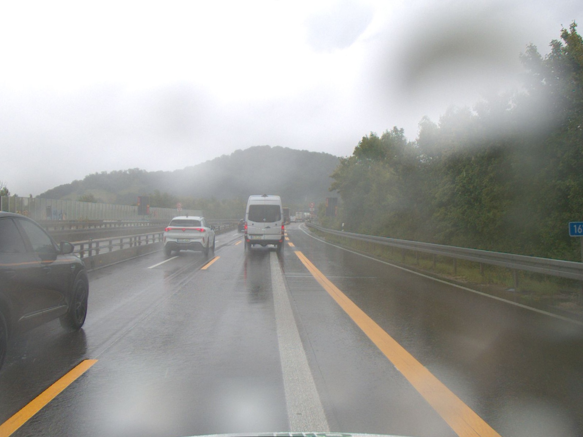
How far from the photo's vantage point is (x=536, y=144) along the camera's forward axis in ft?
67.4

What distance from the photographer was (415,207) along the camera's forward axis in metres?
37.0

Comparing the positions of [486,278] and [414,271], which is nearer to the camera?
[486,278]

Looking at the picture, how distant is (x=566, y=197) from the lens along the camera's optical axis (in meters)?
18.9

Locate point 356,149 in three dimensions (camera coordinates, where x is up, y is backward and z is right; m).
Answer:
(6.61, -59.63, 6.57)

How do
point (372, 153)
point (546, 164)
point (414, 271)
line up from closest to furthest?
1. point (414, 271)
2. point (546, 164)
3. point (372, 153)

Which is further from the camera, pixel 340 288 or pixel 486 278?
pixel 486 278

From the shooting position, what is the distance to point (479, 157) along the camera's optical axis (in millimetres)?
25010

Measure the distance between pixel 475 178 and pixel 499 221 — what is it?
3443 mm

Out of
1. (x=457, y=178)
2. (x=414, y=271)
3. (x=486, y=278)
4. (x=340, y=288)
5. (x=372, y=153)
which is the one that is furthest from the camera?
(x=372, y=153)

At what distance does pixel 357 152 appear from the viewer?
59265 millimetres

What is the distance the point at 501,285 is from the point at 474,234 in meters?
11.6

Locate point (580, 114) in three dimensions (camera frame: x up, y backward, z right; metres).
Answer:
(3.13, -18.94, 9.17)

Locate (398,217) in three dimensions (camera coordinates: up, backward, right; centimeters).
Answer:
(9, -4008, 726)

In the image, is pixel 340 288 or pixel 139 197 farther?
pixel 139 197

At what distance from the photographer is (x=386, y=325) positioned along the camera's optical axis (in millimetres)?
8660

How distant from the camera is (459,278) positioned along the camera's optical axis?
54.1 feet

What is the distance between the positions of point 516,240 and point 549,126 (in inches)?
162

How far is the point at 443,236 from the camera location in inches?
1156

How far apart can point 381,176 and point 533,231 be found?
29.2 meters

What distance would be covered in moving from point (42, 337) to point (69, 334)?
619 mm

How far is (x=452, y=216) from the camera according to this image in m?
28.1

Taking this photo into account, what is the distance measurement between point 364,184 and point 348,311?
48.1 m
